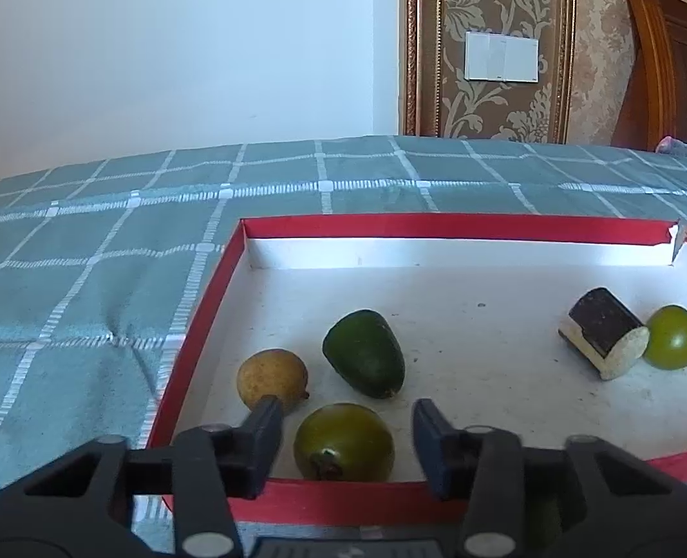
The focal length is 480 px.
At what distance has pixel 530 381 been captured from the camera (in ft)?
0.690

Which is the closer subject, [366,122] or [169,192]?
[169,192]

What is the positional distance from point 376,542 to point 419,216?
0.248 metres

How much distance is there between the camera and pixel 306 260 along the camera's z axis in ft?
0.985

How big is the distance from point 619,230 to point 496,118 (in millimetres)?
626

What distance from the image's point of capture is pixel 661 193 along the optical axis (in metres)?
0.447

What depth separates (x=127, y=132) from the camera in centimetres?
71.3

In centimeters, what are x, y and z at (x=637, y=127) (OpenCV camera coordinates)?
(70.3, -36.8, 95.3)

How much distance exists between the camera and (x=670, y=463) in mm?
128

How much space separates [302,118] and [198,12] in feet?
0.869

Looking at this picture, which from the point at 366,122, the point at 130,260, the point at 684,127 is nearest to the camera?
the point at 130,260

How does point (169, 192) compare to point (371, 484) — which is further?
point (169, 192)

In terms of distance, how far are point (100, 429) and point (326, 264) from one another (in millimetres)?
168

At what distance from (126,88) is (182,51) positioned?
10.8cm

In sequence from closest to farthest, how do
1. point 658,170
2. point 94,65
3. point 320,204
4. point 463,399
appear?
point 463,399, point 320,204, point 658,170, point 94,65

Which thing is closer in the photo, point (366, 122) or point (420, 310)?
point (420, 310)

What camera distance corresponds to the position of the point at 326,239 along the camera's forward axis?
29.6 centimetres

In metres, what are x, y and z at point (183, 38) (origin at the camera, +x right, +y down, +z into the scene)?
(-0.258, -0.389, 0.675)

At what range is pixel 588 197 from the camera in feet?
1.381

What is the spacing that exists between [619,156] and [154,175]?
0.585m

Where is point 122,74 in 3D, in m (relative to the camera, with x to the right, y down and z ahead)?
(-0.356, -0.331, 0.666)

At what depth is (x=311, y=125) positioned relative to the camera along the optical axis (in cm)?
82.4

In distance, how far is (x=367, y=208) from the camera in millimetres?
395
